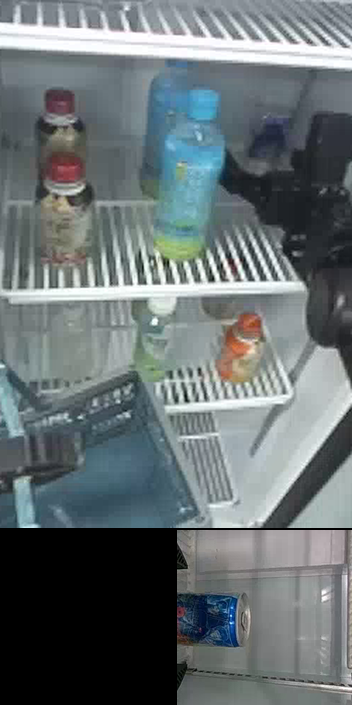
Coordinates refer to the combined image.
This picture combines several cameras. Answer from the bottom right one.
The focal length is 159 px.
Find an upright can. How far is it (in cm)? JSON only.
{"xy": [208, 620], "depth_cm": 12.9}
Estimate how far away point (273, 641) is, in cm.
28.5
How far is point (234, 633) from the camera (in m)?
0.127
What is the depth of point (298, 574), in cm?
27.3
